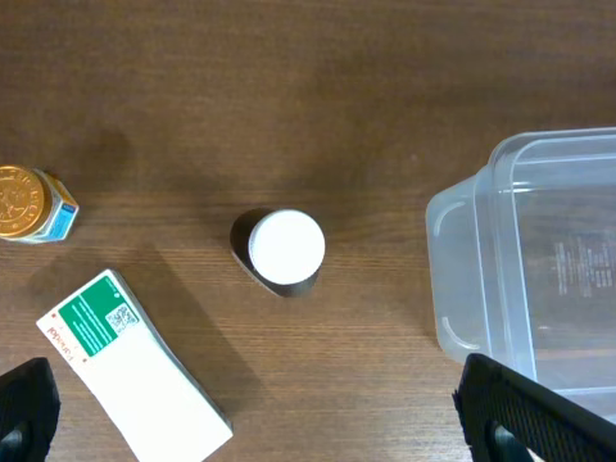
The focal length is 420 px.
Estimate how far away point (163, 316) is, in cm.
26.8
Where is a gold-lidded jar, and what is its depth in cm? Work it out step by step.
Location: (10, 194)
Opposite edges: (12, 166), (12, 239)
Size in the image = 239 - 166 = 73 px
Physical size ~ 3.9 cm
Depth = focal length * physical size / size in the image = 420 * 3.9 / 73 = 22.4 cm
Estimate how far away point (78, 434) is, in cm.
25.7
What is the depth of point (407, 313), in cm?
27.8
